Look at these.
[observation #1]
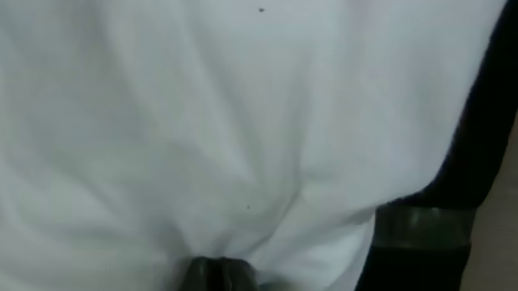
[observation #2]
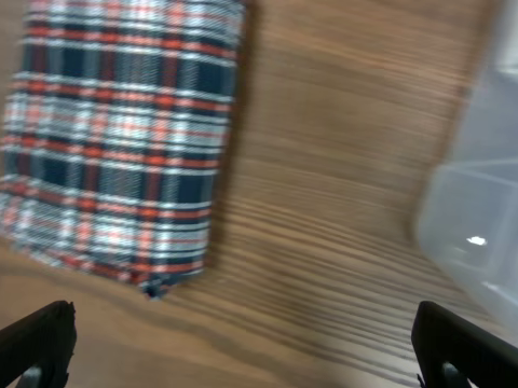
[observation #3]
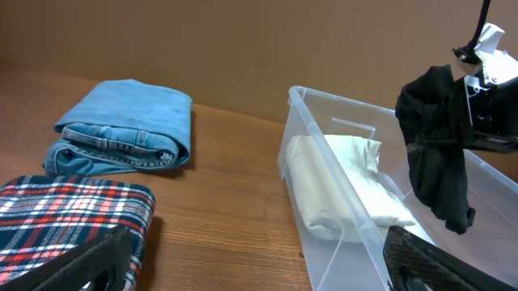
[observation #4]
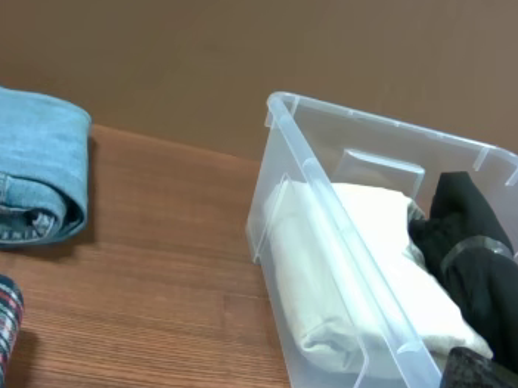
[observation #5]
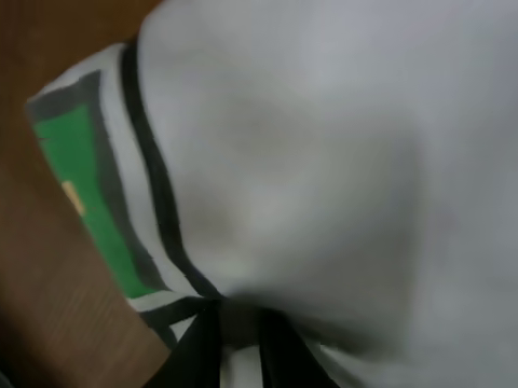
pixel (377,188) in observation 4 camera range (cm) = 50
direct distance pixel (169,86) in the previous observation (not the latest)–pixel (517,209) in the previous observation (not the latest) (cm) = 40
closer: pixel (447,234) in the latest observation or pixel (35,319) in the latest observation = pixel (447,234) in the latest observation
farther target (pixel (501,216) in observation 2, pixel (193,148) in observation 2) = pixel (501,216) in observation 2
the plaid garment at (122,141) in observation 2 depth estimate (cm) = 22
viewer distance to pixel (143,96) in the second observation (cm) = 22
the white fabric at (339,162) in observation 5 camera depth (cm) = 9
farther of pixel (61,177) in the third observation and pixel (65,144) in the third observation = pixel (65,144) in the third observation
